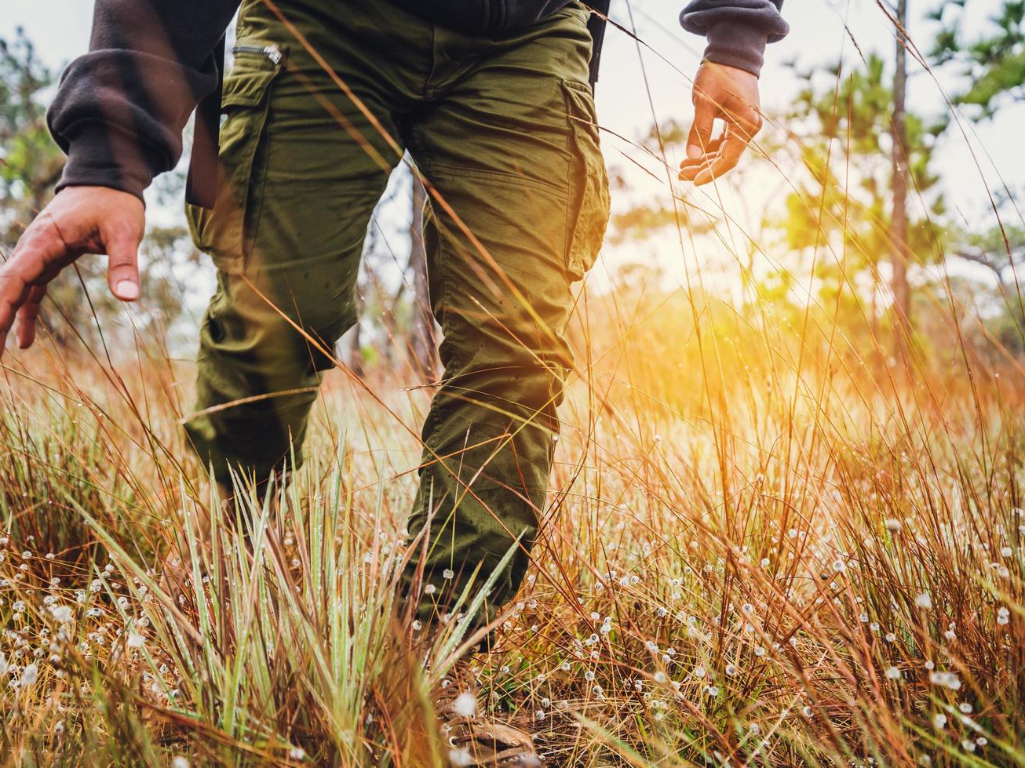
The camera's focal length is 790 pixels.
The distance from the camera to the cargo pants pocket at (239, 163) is 91 cm.
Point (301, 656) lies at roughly 66 cm from the camera.
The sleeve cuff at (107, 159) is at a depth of 71 cm.
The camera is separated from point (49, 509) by 116 cm.
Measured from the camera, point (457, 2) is 90 cm away.
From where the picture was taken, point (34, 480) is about 119 cm away.
